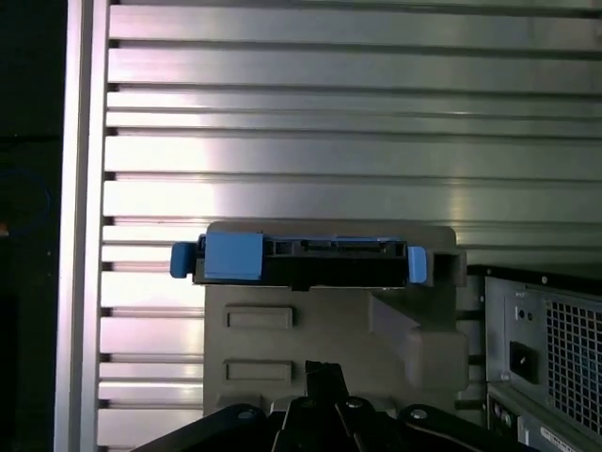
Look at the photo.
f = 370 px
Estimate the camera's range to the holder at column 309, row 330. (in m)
0.317 m
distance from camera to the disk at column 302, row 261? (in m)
0.174 m
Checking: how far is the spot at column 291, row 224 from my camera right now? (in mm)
324 mm
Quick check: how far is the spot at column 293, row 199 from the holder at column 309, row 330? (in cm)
11.4 cm
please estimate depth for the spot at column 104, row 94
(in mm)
327 mm
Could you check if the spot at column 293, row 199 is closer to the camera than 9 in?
No
